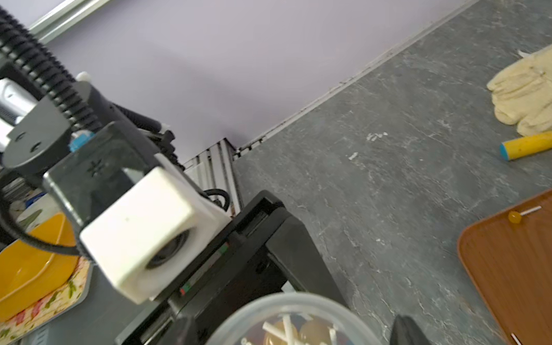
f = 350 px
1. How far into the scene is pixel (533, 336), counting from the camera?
38 centimetres.
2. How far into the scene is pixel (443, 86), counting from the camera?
61 centimetres.
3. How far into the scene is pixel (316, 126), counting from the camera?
71 centimetres.
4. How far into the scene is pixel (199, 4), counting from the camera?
61 centimetres.
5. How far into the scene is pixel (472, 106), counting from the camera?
57 centimetres.
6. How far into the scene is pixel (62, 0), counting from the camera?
56 centimetres.
